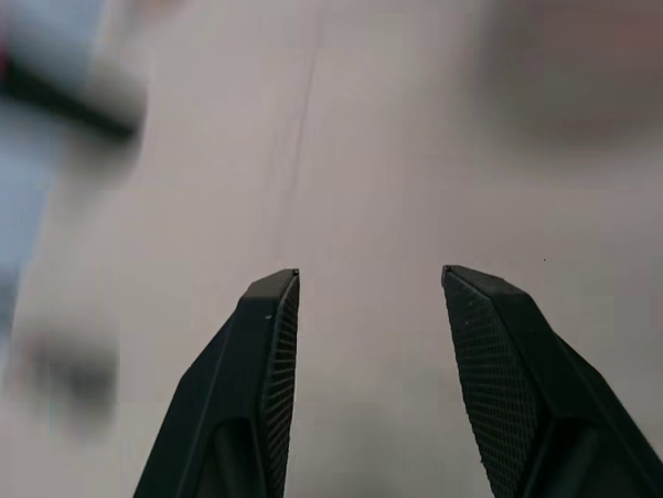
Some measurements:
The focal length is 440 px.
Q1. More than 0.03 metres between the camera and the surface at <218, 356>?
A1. Yep

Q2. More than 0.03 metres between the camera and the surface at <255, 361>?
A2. Yep

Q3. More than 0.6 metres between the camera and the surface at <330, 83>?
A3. Nope

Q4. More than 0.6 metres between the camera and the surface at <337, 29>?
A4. Nope

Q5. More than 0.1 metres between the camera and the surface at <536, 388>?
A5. Nope

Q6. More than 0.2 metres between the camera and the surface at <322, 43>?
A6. Yep

